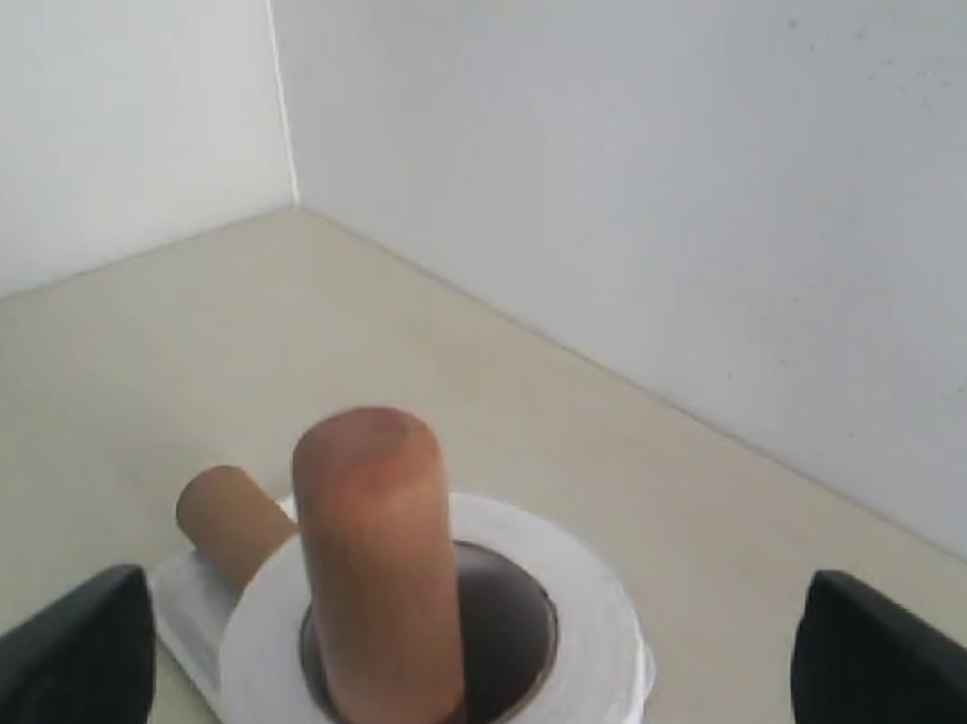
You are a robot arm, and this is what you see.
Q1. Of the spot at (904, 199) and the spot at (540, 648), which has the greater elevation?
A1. spot at (540, 648)

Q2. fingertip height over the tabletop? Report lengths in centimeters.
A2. 31.0

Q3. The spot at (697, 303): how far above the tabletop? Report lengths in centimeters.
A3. 9.8

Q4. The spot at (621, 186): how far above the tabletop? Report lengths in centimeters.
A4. 16.4

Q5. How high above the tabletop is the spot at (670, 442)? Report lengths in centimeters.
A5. 0.0

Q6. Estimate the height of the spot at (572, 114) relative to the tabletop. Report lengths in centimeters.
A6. 20.5

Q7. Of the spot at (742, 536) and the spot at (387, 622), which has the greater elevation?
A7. spot at (387, 622)

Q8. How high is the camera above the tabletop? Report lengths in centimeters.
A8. 40.4

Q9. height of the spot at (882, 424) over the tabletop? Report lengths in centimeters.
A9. 6.8

